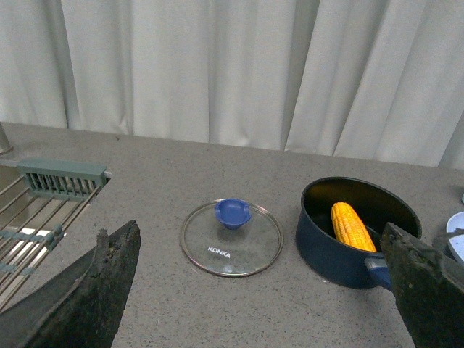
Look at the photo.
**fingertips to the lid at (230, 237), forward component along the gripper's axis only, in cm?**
28.7 cm

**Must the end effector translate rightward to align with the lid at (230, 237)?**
Nope

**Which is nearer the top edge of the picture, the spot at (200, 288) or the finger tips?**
The finger tips

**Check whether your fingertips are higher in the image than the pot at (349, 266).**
Yep

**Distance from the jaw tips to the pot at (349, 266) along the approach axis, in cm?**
19.3 cm

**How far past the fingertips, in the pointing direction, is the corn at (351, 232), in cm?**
24.4 cm

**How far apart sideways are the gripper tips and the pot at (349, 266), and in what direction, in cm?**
Right: 14.6 cm

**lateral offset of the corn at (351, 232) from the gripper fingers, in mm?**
Right: 165 mm

